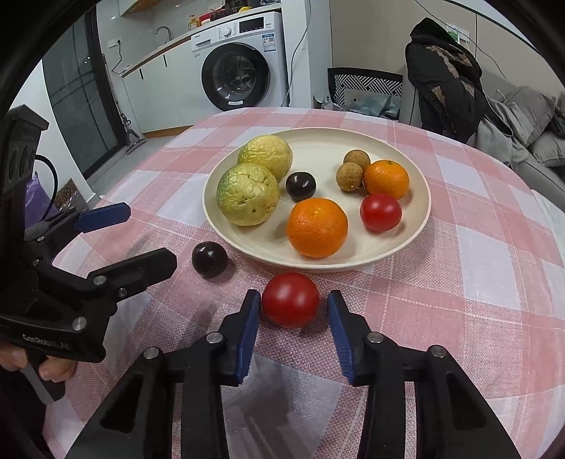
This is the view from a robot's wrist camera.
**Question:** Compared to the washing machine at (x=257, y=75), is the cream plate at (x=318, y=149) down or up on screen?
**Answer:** down

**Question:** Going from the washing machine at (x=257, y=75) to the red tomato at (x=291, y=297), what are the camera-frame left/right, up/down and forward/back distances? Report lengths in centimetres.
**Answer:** 18.5 centimeters to the right; 92.8 centimeters down; 77.9 centimeters back

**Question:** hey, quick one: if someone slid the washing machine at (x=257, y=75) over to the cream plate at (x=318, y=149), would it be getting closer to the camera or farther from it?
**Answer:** closer

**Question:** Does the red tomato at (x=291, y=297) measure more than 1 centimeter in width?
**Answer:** yep

